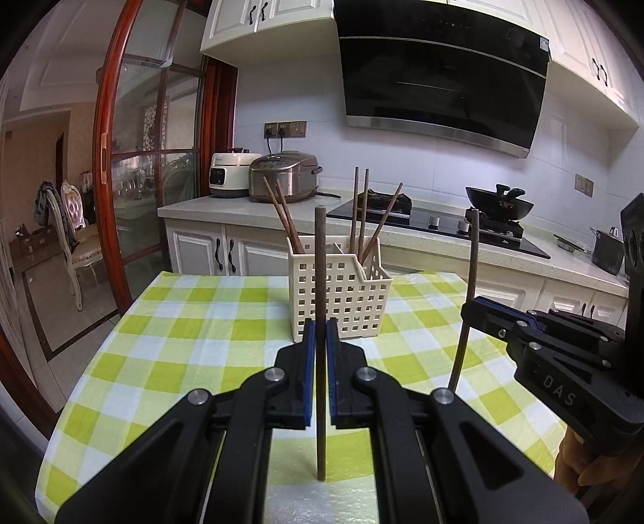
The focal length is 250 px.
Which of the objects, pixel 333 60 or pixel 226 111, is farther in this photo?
pixel 226 111

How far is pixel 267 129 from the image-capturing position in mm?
1235

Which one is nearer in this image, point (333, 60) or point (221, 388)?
point (221, 388)

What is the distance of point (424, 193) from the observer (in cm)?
111.3

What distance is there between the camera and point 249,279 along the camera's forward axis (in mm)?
554

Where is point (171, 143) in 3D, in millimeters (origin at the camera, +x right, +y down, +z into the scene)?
(-812, -659, 1052)

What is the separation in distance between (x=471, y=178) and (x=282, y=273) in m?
0.992

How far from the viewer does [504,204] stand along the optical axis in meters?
0.661

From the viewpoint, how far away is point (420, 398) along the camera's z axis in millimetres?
67

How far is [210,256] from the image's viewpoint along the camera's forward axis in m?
0.926

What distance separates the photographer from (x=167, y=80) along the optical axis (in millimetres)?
837

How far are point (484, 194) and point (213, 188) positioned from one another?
1172mm

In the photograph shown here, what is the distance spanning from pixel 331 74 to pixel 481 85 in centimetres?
74.9

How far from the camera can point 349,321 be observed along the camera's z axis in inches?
14.45

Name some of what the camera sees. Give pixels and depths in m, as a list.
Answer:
- white basket [342,289]: 0.339 m

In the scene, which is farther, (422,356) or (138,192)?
(138,192)

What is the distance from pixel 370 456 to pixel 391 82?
115.1cm

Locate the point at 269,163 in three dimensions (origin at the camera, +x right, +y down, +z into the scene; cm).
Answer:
(-20.6, -40.6, 92.1)
